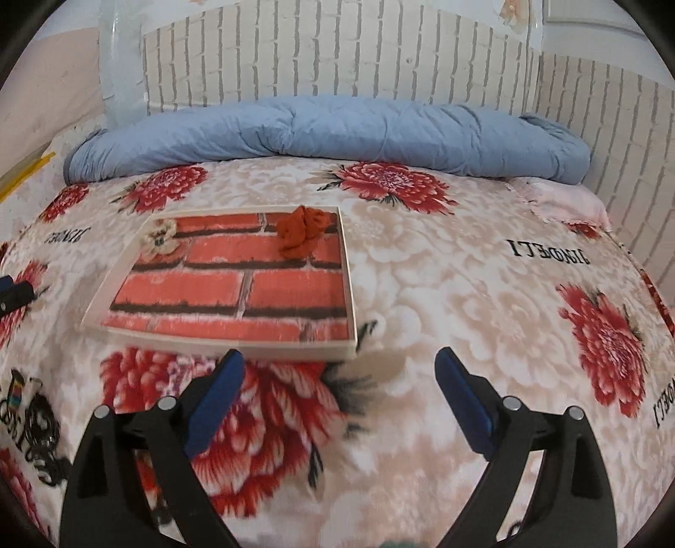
Judge whether the spot at pixel (306, 213) lies more than 0.8 metres away from the camera. (Y/N)
N
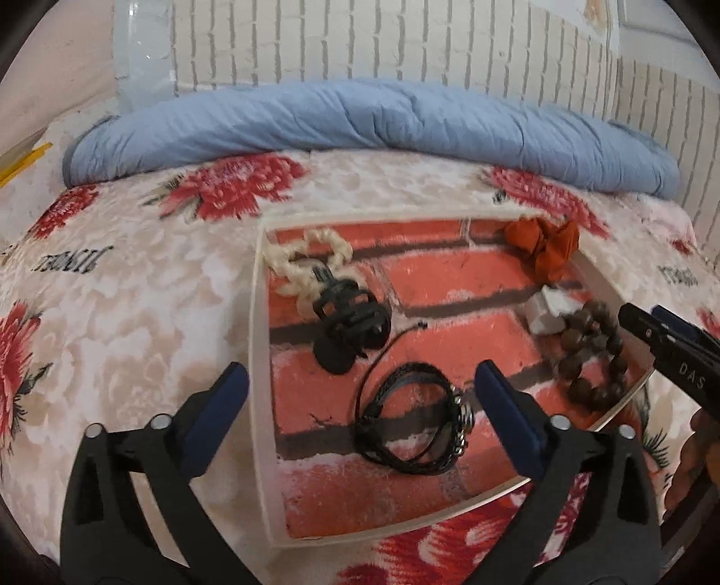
Judge whether the spot at pixel (464, 258) lies more than 0.2 metres away from the camera. (Y/N)
Y
